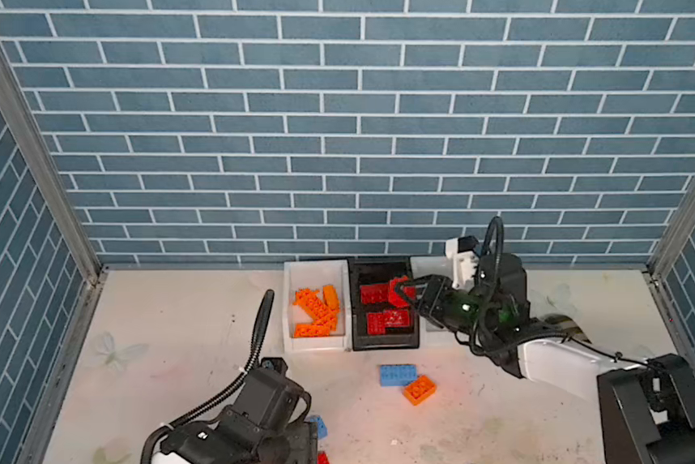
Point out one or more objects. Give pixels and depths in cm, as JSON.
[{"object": "blue lego near bins", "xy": [401, 374], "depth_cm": 104.7}, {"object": "orange lego near bins", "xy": [420, 389], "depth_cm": 103.3}]
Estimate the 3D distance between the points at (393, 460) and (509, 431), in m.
0.201
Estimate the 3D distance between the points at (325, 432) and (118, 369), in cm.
40.5
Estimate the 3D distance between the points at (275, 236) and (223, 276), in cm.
13.5
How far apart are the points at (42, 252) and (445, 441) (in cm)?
79.7
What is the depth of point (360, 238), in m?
1.215
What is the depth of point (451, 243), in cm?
94.5
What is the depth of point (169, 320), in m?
1.146
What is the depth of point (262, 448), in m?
0.664
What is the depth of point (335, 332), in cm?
113.3
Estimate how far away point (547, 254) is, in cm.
125.9
